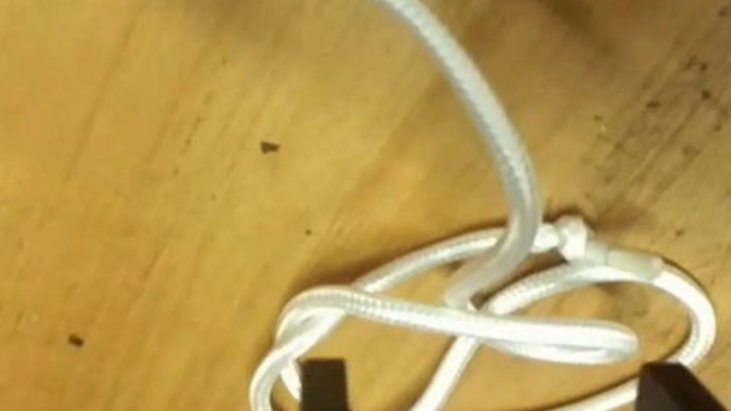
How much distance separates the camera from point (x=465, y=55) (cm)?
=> Roughly 23.1 centimeters
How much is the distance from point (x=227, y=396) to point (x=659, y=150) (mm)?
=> Roughly 148 millimeters
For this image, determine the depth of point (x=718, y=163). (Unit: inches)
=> Roughly 9.9 inches
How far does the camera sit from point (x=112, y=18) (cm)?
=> Roughly 23.3 centimeters
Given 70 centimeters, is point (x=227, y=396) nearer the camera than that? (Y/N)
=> Y
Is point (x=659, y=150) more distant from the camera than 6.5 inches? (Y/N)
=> Y
